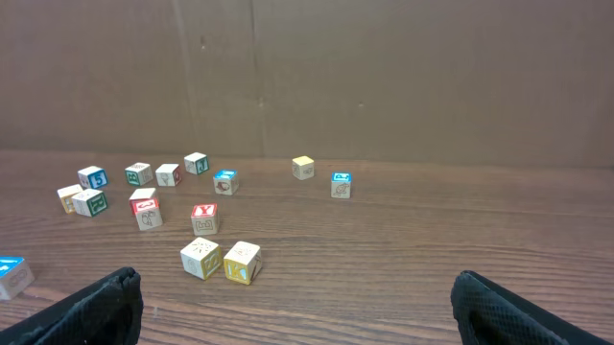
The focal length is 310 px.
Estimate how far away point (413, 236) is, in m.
0.40
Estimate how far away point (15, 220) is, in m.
0.46
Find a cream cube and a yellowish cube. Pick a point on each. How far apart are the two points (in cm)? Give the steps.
Cream cube: pixel (200, 259), depth ≈ 32.9 cm
Yellowish cube: pixel (241, 263), depth ≈ 32.2 cm
Gap across the image ≈ 4.4 cm
Depth gap = 32.9 - 32.2 = 0.7 cm
Distance = sqrt(gap across the image^2 + depth gap^2) = sqrt(4.4^2 + 0.7^2) = 4.5 cm
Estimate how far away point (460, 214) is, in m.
0.45
